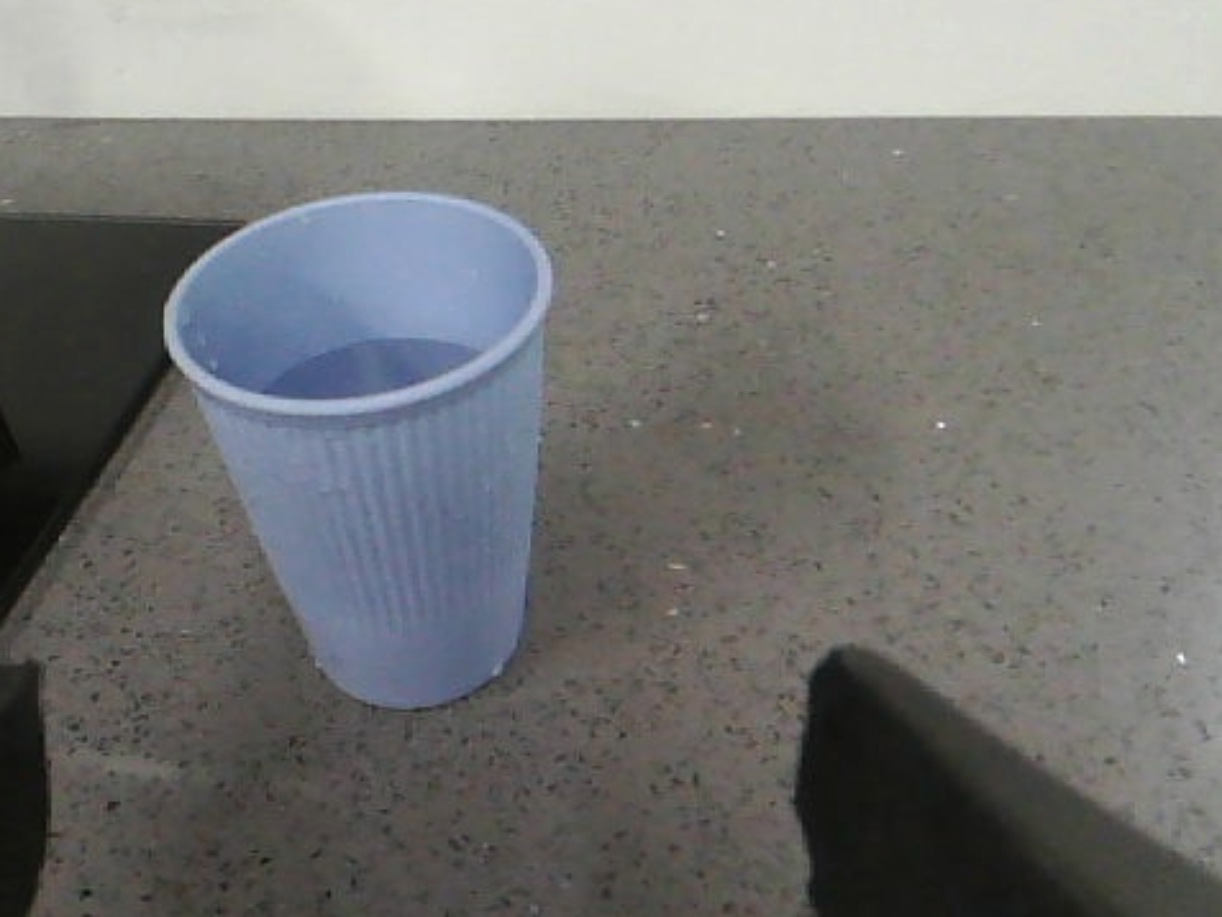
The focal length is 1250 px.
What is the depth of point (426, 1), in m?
0.54
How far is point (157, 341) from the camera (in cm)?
44.0
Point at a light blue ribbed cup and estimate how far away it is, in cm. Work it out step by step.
Pixel: (357, 341)
Opposite edges: (310, 203), (517, 641)
Apparent size = √((517 - 310)² + (641 - 203)²) = 484 px
Actual size ≈ 11.8 cm
Depth = focal length × actual size / apparent size = 1250 × 11.8 / 484 = 30.5 cm
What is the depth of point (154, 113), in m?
0.60
